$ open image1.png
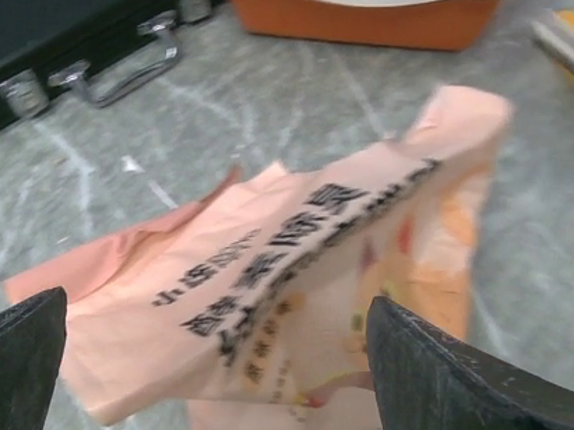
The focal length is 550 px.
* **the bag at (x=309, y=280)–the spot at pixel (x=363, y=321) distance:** 4.3 cm.
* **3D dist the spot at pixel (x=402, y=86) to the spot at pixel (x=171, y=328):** 36.2 cm.
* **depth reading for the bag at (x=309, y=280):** 25.7 cm.
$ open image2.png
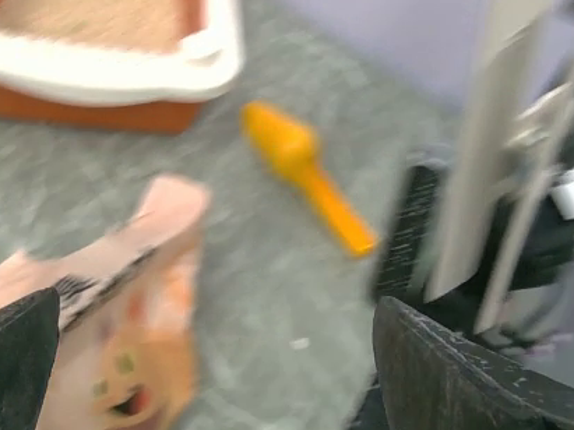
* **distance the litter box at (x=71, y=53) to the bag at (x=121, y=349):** 27.4 cm.
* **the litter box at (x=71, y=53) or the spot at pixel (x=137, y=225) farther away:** The litter box at (x=71, y=53).
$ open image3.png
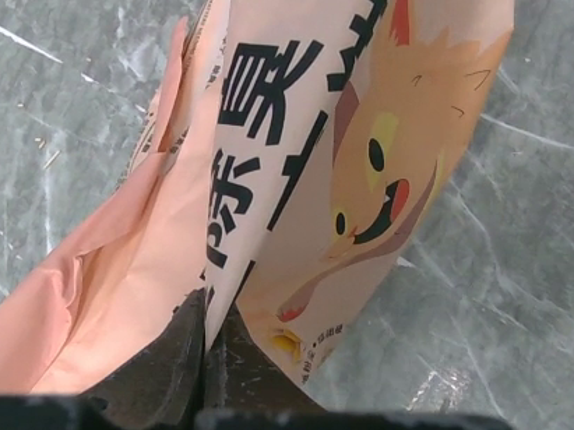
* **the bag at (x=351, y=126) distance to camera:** 15.9 cm.
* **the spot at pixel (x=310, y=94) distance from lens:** 11.0 cm.
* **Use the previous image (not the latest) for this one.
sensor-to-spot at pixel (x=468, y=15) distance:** 72.4 cm.
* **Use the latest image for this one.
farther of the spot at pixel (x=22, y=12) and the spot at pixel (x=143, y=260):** The spot at pixel (x=22, y=12).
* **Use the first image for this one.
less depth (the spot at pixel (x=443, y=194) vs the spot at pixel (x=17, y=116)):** The spot at pixel (x=443, y=194).
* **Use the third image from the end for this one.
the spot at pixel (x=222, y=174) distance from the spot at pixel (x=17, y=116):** 19.9 cm.
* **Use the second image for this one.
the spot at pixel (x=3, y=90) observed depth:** 48.7 cm.
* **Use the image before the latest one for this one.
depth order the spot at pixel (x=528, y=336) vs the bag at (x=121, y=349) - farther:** The spot at pixel (x=528, y=336).
